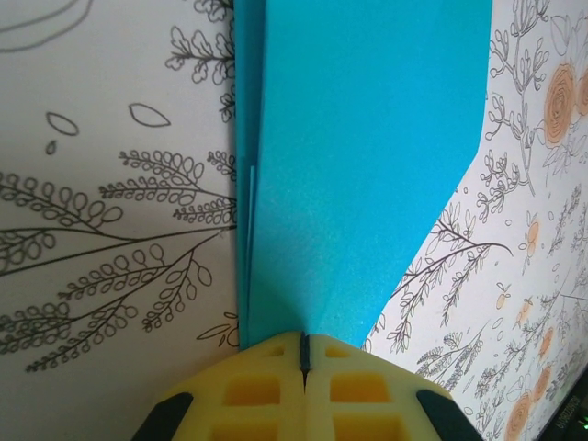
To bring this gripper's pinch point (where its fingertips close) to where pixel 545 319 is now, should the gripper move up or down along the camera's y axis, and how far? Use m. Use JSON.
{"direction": "down", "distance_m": 0.031}

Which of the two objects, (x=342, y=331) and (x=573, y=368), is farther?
(x=573, y=368)

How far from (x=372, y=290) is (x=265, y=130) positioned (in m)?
0.061

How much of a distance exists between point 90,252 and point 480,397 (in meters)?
0.204

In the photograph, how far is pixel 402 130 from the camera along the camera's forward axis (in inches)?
4.12

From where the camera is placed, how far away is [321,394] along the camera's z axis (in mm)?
63

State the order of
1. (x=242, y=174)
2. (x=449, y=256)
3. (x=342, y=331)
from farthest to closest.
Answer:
(x=449, y=256) > (x=342, y=331) > (x=242, y=174)

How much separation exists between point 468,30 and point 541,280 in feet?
0.546

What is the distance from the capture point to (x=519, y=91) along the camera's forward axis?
0.485 ft

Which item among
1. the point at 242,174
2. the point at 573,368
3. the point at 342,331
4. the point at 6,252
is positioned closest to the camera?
the point at 6,252

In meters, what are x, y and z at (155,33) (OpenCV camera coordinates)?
(-0.024, -0.032, 0.060)

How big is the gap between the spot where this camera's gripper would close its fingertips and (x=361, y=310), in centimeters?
2.4

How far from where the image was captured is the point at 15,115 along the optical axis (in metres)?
0.051

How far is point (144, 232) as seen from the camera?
2.58 inches

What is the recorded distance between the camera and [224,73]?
0.069m

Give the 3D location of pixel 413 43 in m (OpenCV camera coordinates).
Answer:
(0.033, -0.050, 0.100)

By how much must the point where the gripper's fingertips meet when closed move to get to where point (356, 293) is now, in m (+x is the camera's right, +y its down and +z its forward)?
(0.016, -0.013, 0.012)

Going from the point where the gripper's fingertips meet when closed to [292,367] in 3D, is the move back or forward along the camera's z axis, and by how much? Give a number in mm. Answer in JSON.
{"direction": "back", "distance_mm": 21}

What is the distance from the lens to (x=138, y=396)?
0.071 meters

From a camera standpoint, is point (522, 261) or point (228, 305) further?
point (522, 261)

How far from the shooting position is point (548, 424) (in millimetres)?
305

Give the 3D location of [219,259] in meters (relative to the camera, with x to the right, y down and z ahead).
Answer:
(-0.017, 0.008, 0.076)

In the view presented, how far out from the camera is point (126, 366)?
0.224 ft

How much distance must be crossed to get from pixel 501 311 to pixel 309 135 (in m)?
0.156

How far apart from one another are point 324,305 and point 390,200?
0.122ft
